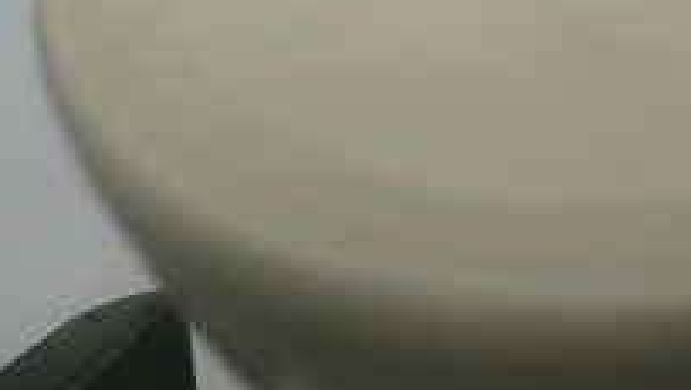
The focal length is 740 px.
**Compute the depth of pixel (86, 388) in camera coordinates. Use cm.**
7.0 cm

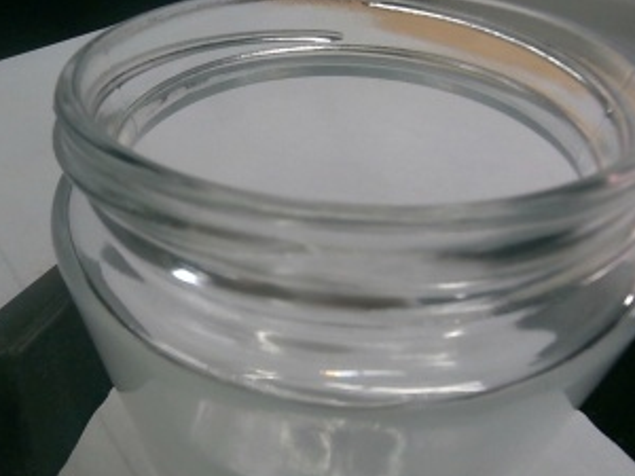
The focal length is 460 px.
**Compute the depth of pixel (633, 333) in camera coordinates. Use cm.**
7.5 cm

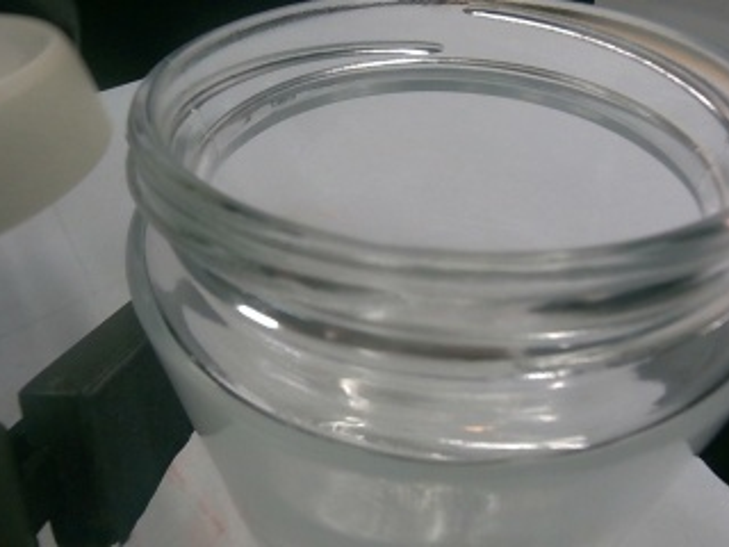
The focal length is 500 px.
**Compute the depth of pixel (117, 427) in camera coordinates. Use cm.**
6.5 cm

